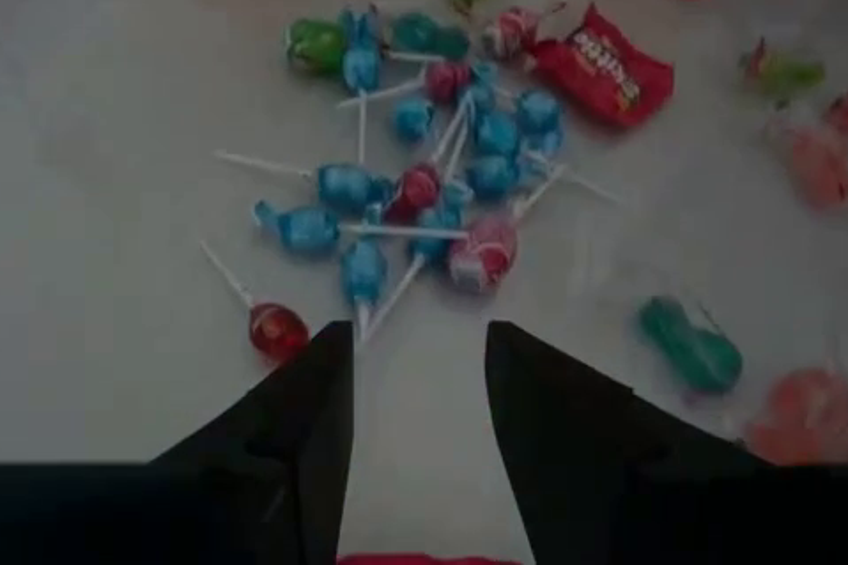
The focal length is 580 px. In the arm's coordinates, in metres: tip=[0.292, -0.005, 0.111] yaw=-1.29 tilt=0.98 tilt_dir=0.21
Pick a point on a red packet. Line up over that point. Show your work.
Red packet: pixel (602, 64)
Spot straight below the gripper: (367, 494)
Gap right in the image ~ 0.125 m
Gap up in the image ~ 0.221 m
Image right, in the arm's axes = (cos(yaw), sin(yaw)) = (cos(-1.29), sin(-1.29)) = (0.277, -0.961)
Image up, in the arm's axes = (-sin(yaw), cos(yaw)) = (0.961, 0.277)
Move = gap right * image right + gap up * image up = 0.125 * (0.277, -0.961) + 0.221 * (0.961, 0.277) = (0.247, -0.059) m
New position = tip + move = (0.292, -0.005) + (0.247, -0.059) = (0.539, -0.064) m
Distance to move = sqrt(0.247**2 + (-0.059)**2) = 0.254 m
Lined up before moving (within 0.02 m)? 0.254 >= 0.02, so no
